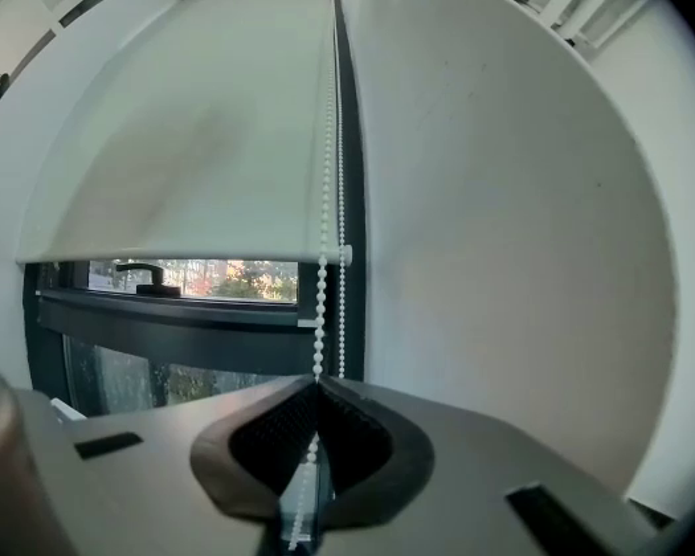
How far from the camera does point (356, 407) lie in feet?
0.243

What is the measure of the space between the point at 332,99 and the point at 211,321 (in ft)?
1.198

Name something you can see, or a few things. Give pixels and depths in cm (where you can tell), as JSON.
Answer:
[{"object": "roller blind", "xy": [185, 131], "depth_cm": 18.5}, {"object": "bead chain", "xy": [323, 209]}, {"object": "window", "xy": [193, 342]}]

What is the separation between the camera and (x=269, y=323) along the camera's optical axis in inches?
9.57

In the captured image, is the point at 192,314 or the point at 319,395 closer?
the point at 319,395

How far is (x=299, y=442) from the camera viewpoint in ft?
0.275

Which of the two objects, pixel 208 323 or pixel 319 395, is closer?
pixel 319 395

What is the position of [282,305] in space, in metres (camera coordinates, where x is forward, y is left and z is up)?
(0.270, 0.091, -0.039)

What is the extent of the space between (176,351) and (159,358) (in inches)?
1.50

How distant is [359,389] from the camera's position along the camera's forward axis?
0.290ft

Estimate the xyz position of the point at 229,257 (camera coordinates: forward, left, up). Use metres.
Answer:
(0.186, 0.123, 0.022)

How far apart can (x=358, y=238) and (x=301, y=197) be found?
81 mm

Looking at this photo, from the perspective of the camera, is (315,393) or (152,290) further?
(152,290)

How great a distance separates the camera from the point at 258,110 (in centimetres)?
21.1

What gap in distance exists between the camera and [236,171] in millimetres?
196

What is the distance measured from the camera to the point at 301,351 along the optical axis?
26.0cm

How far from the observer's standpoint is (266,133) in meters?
0.209

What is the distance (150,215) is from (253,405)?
0.254 metres
